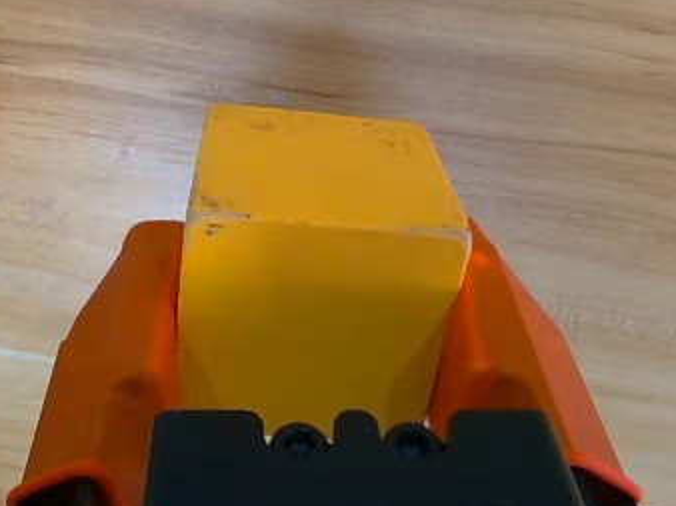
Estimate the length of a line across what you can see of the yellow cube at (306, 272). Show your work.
Physical size ~ 4.3 cm
Edge pixels: (182, 260), (458, 287)
Size in the image = sqrt((458 - 182)**2 + (287 - 260)**2) = 277 px
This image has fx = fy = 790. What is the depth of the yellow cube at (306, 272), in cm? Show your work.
Depth = focal length * physical size / size in the image = 790 * 4.3 / 277 = 12.3 cm
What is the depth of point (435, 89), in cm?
23.9
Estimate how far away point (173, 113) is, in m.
0.24
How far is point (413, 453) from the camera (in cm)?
8.3
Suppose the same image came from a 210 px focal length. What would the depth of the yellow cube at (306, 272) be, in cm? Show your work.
Depth = focal length * physical size / size in the image = 210 * 4.3 / 277 = 3.3 cm
